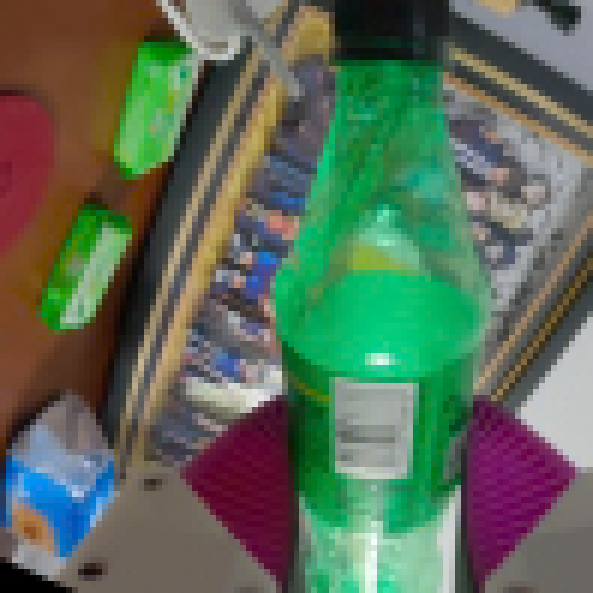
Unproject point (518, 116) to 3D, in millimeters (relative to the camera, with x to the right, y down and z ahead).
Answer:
(158, -126, 336)

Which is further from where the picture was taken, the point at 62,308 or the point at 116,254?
the point at 116,254

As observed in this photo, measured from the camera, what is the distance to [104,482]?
0.374 m

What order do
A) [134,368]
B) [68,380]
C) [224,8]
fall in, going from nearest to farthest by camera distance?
[224,8], [68,380], [134,368]

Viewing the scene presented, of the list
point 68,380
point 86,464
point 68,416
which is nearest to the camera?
point 86,464

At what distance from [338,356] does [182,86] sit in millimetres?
239

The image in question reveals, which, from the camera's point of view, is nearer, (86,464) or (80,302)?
(80,302)

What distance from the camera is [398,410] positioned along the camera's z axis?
11.1 centimetres

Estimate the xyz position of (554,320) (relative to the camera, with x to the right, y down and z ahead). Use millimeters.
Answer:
(210, 26, 399)

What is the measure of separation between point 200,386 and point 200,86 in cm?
27.7

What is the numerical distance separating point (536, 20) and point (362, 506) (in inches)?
15.61

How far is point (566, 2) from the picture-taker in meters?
0.230

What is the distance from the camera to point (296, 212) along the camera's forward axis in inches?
15.58

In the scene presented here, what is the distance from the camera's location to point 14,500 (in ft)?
1.193

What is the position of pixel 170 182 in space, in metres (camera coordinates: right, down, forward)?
(-0.099, -0.084, 0.392)

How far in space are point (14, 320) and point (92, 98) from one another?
14.5cm

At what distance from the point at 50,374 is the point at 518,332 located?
1.266 ft

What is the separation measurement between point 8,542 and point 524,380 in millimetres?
526

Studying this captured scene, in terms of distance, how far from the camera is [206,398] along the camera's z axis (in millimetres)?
503

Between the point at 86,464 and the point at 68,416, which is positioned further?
the point at 68,416

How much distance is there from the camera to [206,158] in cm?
37.5

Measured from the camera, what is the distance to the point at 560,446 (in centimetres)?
51.8

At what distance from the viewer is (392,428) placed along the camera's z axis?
0.114 metres
